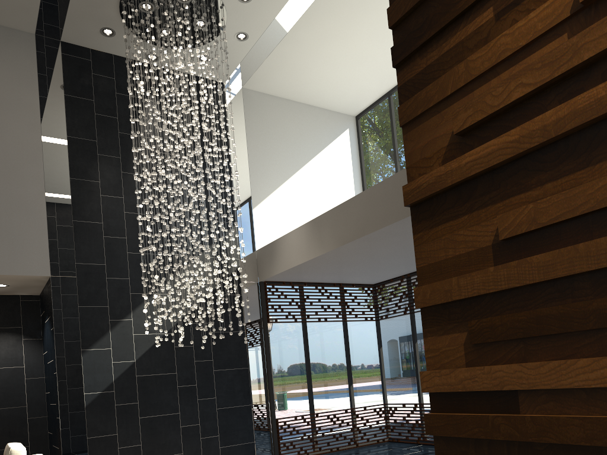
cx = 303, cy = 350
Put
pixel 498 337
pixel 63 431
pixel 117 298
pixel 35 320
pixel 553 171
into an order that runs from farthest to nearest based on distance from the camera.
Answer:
pixel 35 320, pixel 117 298, pixel 63 431, pixel 498 337, pixel 553 171

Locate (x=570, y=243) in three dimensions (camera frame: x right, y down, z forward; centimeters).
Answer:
(45, -18, 86)

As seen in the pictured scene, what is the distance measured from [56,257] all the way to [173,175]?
1.80 meters

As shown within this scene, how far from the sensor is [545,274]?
2.89 feet

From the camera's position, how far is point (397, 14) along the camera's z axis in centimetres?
115

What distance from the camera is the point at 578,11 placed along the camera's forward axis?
2.71 feet

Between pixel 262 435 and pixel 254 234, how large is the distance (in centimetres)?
312

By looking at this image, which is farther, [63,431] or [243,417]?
[243,417]

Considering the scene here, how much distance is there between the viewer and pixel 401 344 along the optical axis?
8677mm

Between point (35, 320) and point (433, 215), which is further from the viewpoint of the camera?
point (35, 320)

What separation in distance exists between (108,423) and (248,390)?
6.73 feet

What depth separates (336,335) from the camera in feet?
28.5

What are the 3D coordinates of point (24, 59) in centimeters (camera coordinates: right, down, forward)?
(-351, -367, 644)

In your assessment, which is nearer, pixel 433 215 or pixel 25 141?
pixel 433 215

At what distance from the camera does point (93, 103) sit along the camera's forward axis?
6856 millimetres

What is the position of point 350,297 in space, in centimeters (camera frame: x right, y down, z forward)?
(81, -93, 891)

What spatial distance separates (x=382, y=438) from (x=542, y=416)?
27.2 ft

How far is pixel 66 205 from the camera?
6.55m

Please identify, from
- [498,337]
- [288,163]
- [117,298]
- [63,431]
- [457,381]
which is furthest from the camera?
[288,163]

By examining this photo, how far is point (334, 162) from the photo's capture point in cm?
901

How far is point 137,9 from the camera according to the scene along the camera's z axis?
626 centimetres

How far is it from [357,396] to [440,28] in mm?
7908

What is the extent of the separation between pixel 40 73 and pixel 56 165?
1197 mm
